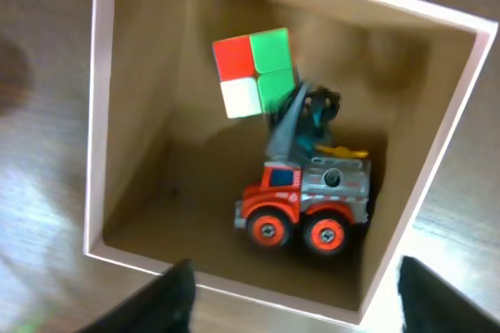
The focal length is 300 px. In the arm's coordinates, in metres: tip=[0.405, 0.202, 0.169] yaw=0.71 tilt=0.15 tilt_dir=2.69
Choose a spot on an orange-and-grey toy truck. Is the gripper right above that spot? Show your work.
Orange-and-grey toy truck: pixel (308, 197)
Going straight down, the gripper lands at: (301, 160)
Error right in the image ≈ 0.007 m
Error up in the image ≈ -0.026 m
Image right, in the arm's axes = (cos(yaw), sin(yaw)) = (cos(0.71), sin(0.71)) = (0.758, 0.652)
Image up, in the arm's axes = (-sin(yaw), cos(yaw)) = (-0.652, 0.758)
Move = error right × image right + error up × image up = 0.007 × (0.758, 0.652) + (-0.026) × (-0.652, 0.758) = (0.022, -0.015) m
Goal = tip + move = (0.405, 0.202) + (0.022, -0.015) = (0.427, 0.187) m
Length of the move = √(0.022² + (-0.015)²) = 0.027 m
Lined up (within 0.02 m)? 0.027 ≥ 0.02, so no
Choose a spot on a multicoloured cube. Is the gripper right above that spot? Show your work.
Multicoloured cube: pixel (253, 55)
Going straight down, the gripper lands at: (301, 160)
Error right in the image ≈ -0.032 m
Error up in the image ≈ 0.073 m
Image right, in the arm's axes = (cos(yaw), sin(yaw)) = (cos(0.71), sin(0.71)) = (0.758, 0.652)
Image up, in the arm's axes = (-sin(yaw), cos(yaw)) = (-0.652, 0.758)
Move = error right × image right + error up × image up = -0.032 × (0.758, 0.652) + 0.073 × (-0.652, 0.758) = (-0.072, 0.034) m
Goal = tip + move = (0.405, 0.202) + (-0.072, 0.034) = (0.333, 0.236) m
Length of the move = √((-0.072)² + 0.034²) = 0.080 m
Lined up (within 0.02 m)? 0.080 ≥ 0.02, so no
